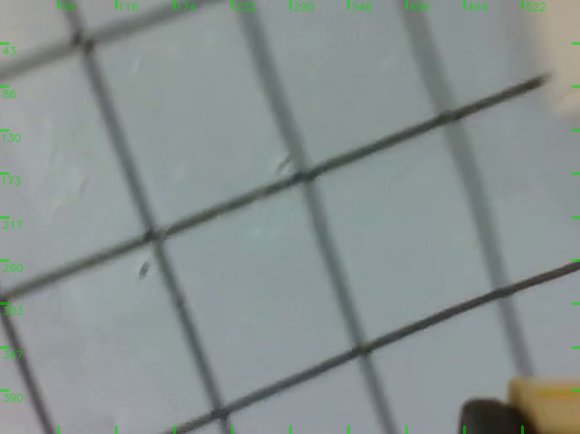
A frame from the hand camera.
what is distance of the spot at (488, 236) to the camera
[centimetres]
25.9 centimetres.
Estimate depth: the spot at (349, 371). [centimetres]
25.4 centimetres.
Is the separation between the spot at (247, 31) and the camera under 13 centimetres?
No.
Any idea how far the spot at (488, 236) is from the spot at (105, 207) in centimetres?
10.3 centimetres.
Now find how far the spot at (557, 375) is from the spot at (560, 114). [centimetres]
7.2 centimetres.
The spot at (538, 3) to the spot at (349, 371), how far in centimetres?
11.1 centimetres.
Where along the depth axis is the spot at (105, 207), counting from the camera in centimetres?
24.1 centimetres.
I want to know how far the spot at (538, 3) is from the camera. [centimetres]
25.8 centimetres.
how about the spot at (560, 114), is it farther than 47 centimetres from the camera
No.
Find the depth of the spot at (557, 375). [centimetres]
26.6 centimetres.
